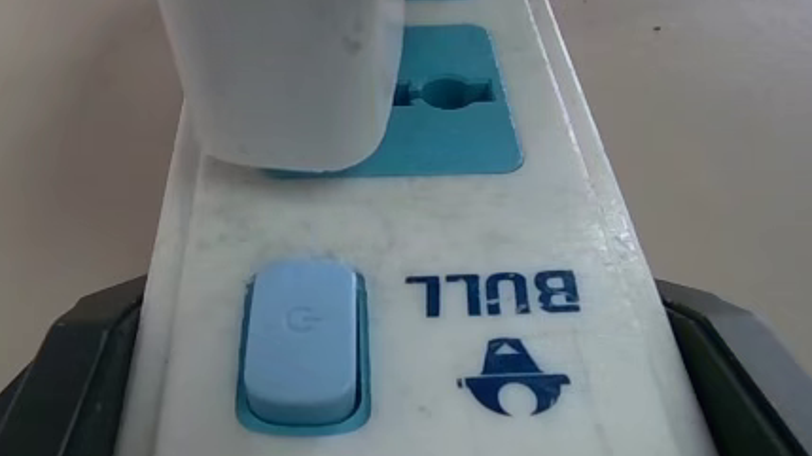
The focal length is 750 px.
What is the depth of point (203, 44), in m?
0.07
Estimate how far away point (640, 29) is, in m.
0.16
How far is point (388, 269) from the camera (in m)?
0.08
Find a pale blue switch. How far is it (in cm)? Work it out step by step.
Location: (300, 347)
Edges: (245, 343), (356, 343)
Size in the image = 356 - 245 = 111 px
Physical size ≈ 1.1 cm
Distance from the camera = focal length × physical size / size in the image = 750 × 1.1 / 111 = 7.4 cm
